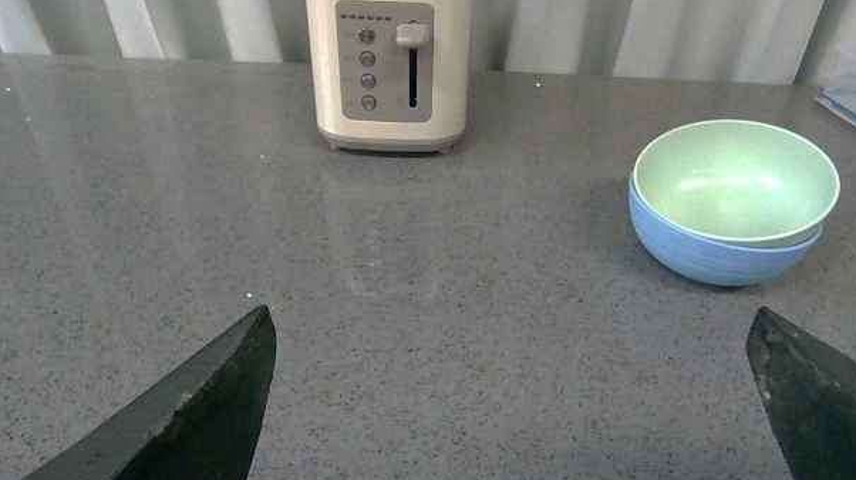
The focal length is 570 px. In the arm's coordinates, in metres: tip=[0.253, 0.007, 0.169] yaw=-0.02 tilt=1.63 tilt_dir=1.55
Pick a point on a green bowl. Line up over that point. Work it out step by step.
Green bowl: pixel (734, 179)
Spot straight below the gripper: below the image
Gap right in the image ≈ 0.222 m
Gap up in the image ≈ 0.338 m
Image right, in the arm's axes = (cos(yaw), sin(yaw)) = (cos(-0.02), sin(-0.02)) = (1.000, -0.020)
Image up, in the arm's axes = (-sin(yaw), cos(yaw)) = (0.020, 1.000)
Move = gap right × image right + gap up × image up = 0.222 × (1.000, -0.020) + 0.338 × (0.020, 1.000) = (0.229, 0.334) m
Target = tip + move = (0.253, 0.007) + (0.229, 0.334) = (0.482, 0.341) m
Length of the move = √(0.229² + 0.334²) = 0.405 m
Already lined up (within 0.02 m)? 0.405 ≥ 0.02, so no
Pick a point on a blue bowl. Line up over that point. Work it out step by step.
Blue bowl: pixel (717, 253)
Spot straight below the gripper: below the image
Gap right in the image ≈ 0.165 m
Gap up in the image ≈ 0.231 m
Image right, in the arm's axes = (cos(yaw), sin(yaw)) = (cos(-0.02), sin(-0.02)) = (1.000, -0.020)
Image up, in the arm's axes = (-sin(yaw), cos(yaw)) = (0.020, 1.000)
Move = gap right × image right + gap up × image up = 0.165 × (1.000, -0.020) + 0.231 × (0.020, 1.000) = (0.170, 0.228) m
Target = tip + move = (0.253, 0.007) + (0.170, 0.228) = (0.423, 0.235) m
Length of the move = √(0.170² + 0.228²) = 0.284 m
Already lined up (within 0.02 m)? 0.284 ≥ 0.02, so no
